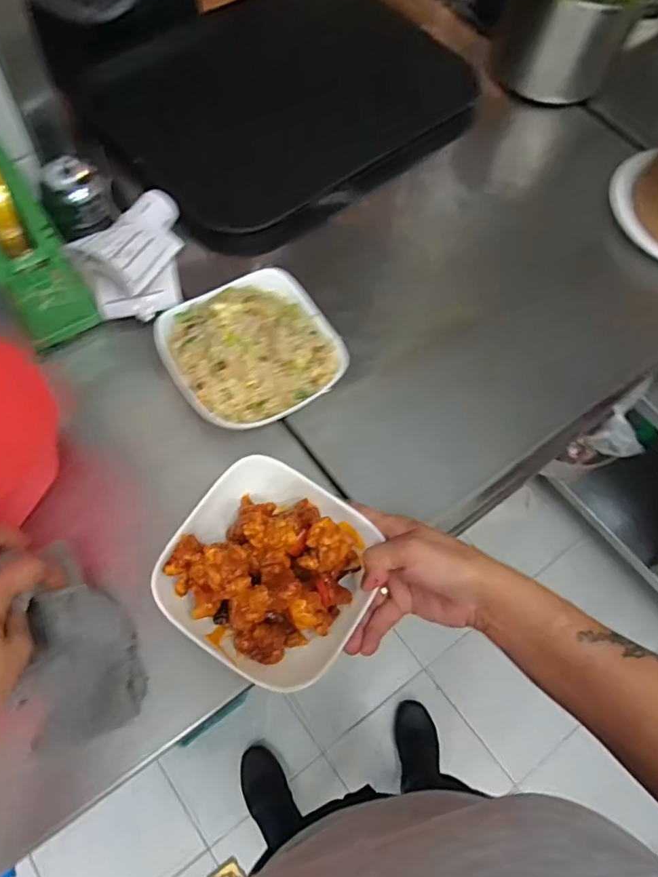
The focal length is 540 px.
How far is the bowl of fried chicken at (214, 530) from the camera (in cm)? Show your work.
Opposite edges: (186, 518), (356, 631)
True span ≈ 15.3 cm
Apparent span = √((356 - 186)² + (631 - 518)²) = 204 px
Distance from the camera = focal length × true span / apparent span = 540 × 15.3 / 204 = 40.5 cm
